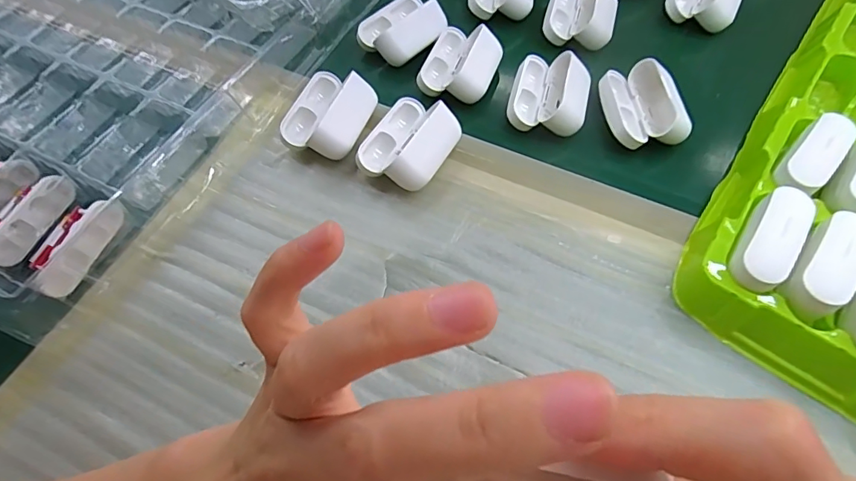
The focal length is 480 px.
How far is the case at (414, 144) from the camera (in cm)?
31.6
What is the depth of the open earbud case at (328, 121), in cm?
33.2
